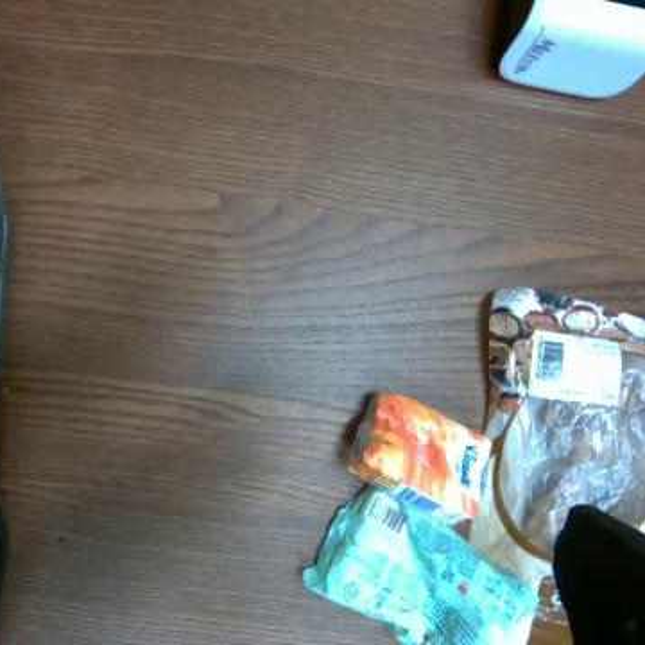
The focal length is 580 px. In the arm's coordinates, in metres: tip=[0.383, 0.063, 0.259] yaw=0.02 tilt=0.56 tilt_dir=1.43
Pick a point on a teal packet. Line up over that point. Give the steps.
Teal packet: pixel (400, 570)
Where the gripper would land: (232, 419)
Error right in the picture ~ 0.097 m
Error up in the picture ~ -0.086 m
Picture right, in the arm's axes = (cos(yaw), sin(yaw)) = (cos(0.02), sin(0.02)) = (1.000, 0.020)
Picture up, in the arm's axes = (-sin(yaw), cos(yaw)) = (-0.020, 1.000)
Move = error right * picture right + error up * picture up = 0.097 * (1.000, 0.020) + (-0.086) * (-0.020, 1.000) = (0.099, -0.084) m
New position = tip + move = (0.383, 0.063) + (0.099, -0.084) = (0.482, -0.021) m
Distance to move = sqrt(0.099**2 + (-0.084)**2) = 0.130 m
Already lined up (within 0.02 m)? 0.130 >= 0.02, so no
